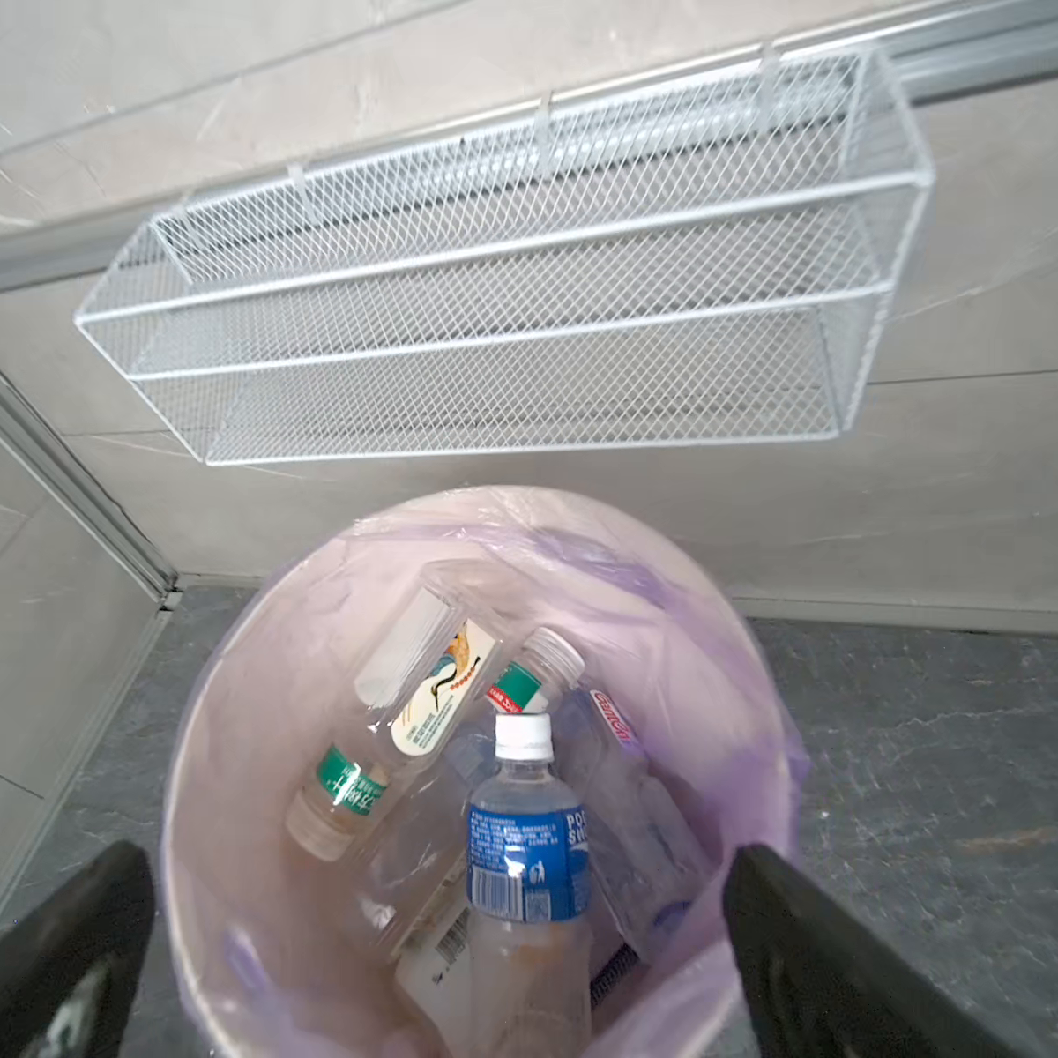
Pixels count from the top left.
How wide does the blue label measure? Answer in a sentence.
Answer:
For the blue label, the width is 5.9 cm.
